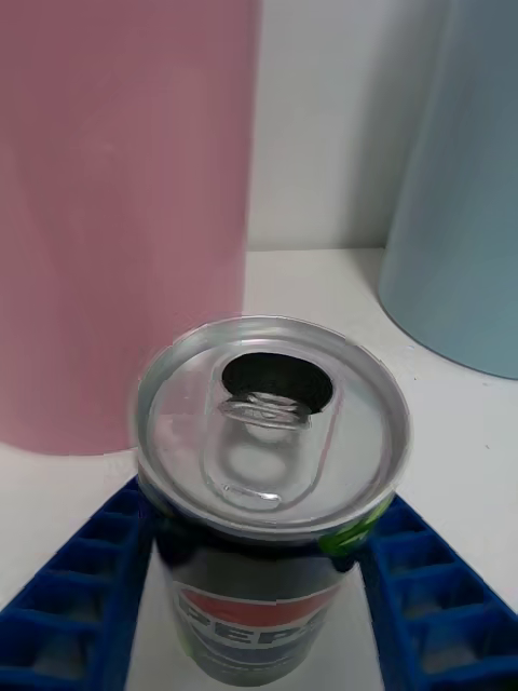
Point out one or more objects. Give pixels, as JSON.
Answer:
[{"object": "aluminum can", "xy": [270, 486]}]

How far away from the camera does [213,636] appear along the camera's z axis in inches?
4.11

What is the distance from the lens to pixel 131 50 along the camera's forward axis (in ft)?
0.331

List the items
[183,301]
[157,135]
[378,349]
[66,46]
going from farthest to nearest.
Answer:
1. [378,349]
2. [183,301]
3. [157,135]
4. [66,46]

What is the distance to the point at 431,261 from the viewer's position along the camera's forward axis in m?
0.231

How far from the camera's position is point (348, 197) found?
0.318m

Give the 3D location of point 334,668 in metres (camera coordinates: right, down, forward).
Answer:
(0.024, 0.102, 0.133)

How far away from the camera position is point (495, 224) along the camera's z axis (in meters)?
0.196

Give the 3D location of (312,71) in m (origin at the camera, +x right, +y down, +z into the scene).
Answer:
(0.034, -0.170, 0.259)

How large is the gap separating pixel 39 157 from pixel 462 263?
0.195 m

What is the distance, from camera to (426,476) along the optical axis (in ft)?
0.629

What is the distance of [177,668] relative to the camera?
13.1 cm

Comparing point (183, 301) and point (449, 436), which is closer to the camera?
point (183, 301)

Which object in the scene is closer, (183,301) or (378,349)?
(183,301)

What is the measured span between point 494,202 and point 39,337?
19.9 cm

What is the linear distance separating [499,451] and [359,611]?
10.8 centimetres

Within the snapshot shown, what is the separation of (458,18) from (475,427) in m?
0.188

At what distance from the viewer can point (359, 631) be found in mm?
142
